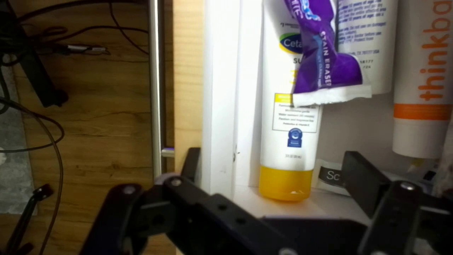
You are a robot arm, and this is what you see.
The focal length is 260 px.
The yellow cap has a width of 2.6 cm.
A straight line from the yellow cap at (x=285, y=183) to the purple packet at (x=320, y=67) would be 9.4 cm long.
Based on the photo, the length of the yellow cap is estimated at 4.2 cm.
